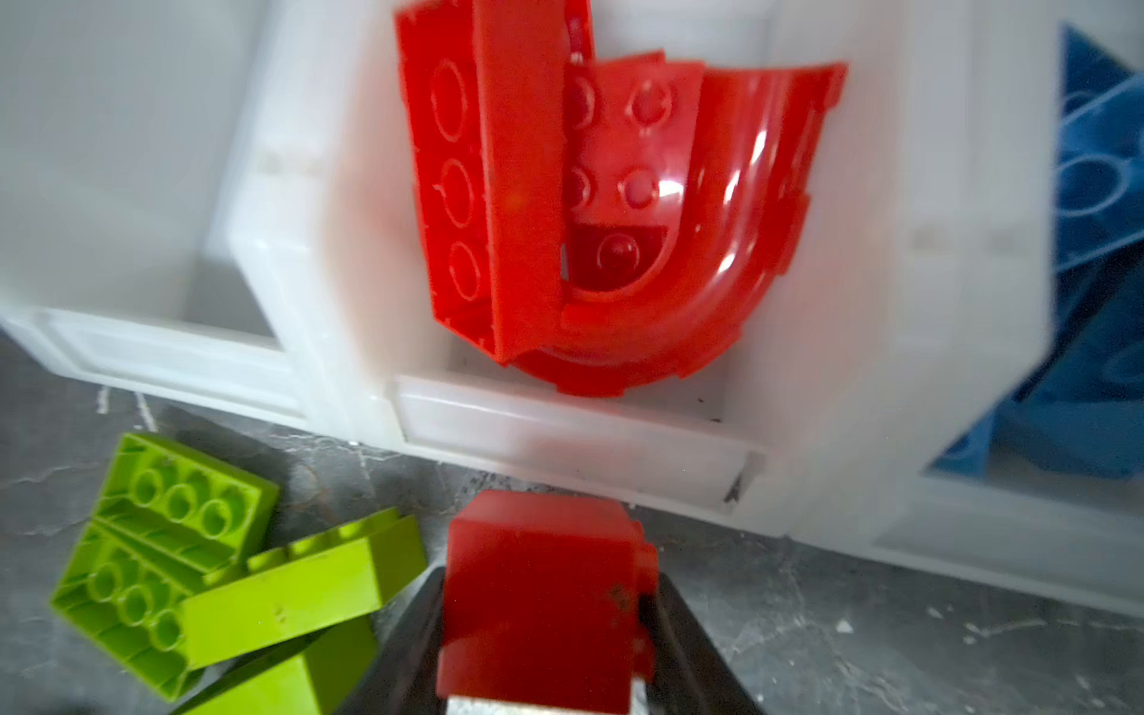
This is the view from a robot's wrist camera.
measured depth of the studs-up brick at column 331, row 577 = 0.117 metres
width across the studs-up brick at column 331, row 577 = 0.027 metres
